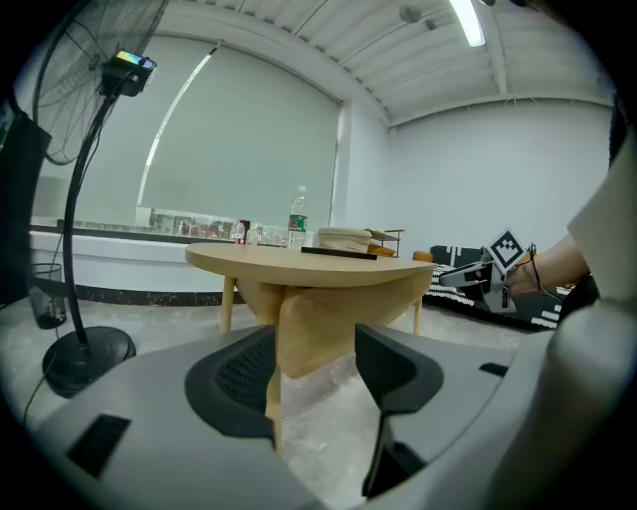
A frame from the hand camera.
The real-world distance between the point at [393, 306] and the point at [225, 229] is approximately 1331 mm.
From the camera's viewpoint, the closer of the point at [420, 231] and the point at [201, 135] is the point at [201, 135].
The distance from the camera to the point at [298, 136] is 1431 mm.
The distance from the camera to the point at [393, 306] is 293 mm.
Between the point at [354, 203] and the point at [228, 202], the one closer to the camera is the point at [228, 202].
The depth at the point at [225, 229] is 1173 mm.
The real-world distance between the point at [298, 136] and the point at [201, 135] is approximately 981 mm.
